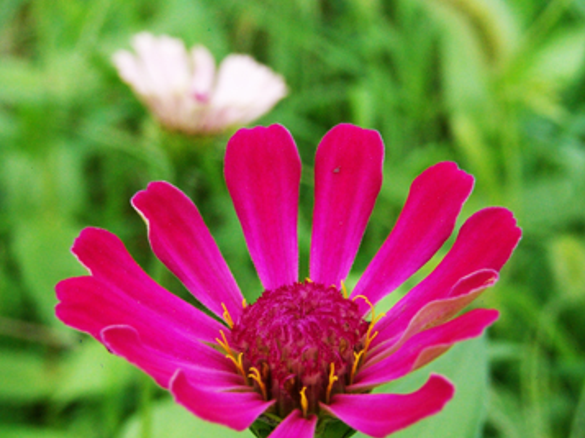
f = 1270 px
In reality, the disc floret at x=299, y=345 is 1.8 cm wide.
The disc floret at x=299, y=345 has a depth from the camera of 16.2 cm.
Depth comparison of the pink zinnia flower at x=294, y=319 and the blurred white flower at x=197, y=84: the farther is the blurred white flower.
